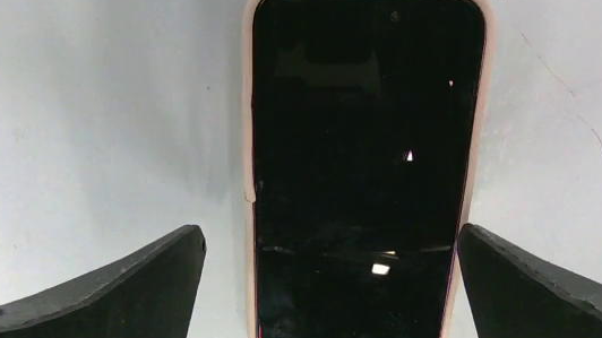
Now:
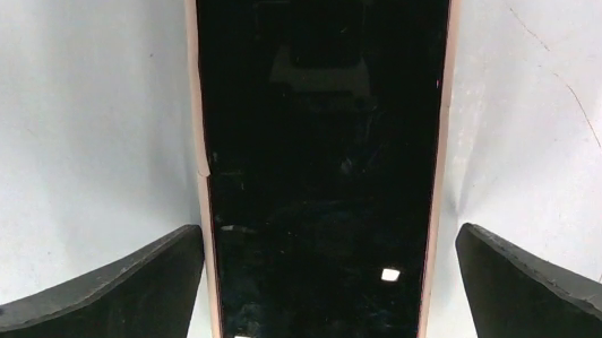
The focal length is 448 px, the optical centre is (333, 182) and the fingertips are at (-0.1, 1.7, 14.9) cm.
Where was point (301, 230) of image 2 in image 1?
[336, 253]
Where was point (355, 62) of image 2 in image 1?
[394, 104]
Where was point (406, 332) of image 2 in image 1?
out of view
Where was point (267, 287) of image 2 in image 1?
[302, 303]
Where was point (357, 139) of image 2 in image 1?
[391, 173]
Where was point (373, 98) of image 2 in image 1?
[408, 136]
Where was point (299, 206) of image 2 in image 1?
[334, 230]
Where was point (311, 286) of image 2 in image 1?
[342, 303]
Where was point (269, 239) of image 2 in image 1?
[306, 259]
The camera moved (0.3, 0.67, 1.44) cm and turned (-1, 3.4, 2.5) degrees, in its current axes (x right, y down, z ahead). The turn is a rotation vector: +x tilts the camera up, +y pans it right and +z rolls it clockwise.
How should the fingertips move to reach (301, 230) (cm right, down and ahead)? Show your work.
Match in image 1: (336, 253)
Lens distortion: small
Corrected for the turn = (336, 253) rotated by (1, -3.4, -2.5) degrees = (312, 245)
Shift in y = 245 - 230 = 15 px
Pixels from centre = 245 - 182 = 63 px
Depth = (focal length * move down - pixels from centre * move ahead) / shift = (448 * 0.67 - 63 * 1.44) / 15 = (300.16 - 90.72) / 15 = 209.44 / 15 = 14.0 cm
Right of the camera = (x - centre x) * depth / focal length = (301 - 333) * 14.0 / 448 = -1.0 cm
Down from the camera = (y - centre y) * depth / focal length = (230 - 182) * 14.0 / 448 = 1.5 cm
Offset = (right, down, depth) - fingertips = (-1.0, 1.5, 14.0) - (-0.1, 1.7, 14.9) = (-0.9, -0.2, -0.9) cm
Would the fingertips close on that exact spot? yes
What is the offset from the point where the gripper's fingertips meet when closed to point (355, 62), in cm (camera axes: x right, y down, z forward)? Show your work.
Match in image 1: (394, 104)
Lens distortion: small
Corrected for the turn = (394, 104) rotated by (1, -3.4, -2.5) degrees = (364, 94)
Shift in y = 94 - 62 = 32 px
Pixels from centre = 94 - 182 = -88 px
Depth = (focal length * move down - pixels from centre * move ahead) / shift = (448 * 0.67 - (-88) * 1.44) / 32 = (300.16 - (-126.72)) / 32 = 426.88 / 32 = 13.3 cm
Right of the camera = (x - centre x) * depth / focal length = (355 - 333) * 13.3 / 448 = 0.7 cm
Down from the camera = (y - centre y) * depth / focal length = (62 - 182) * 13.3 / 448 = -3.6 cm
Offset = (right, down, depth) - fingertips = (0.7, -3.6, 13.3) - (-0.1, 1.7, 14.9) = (0.8, -5.3, -1.6) cm
Would the fingertips close on that exact spot? no
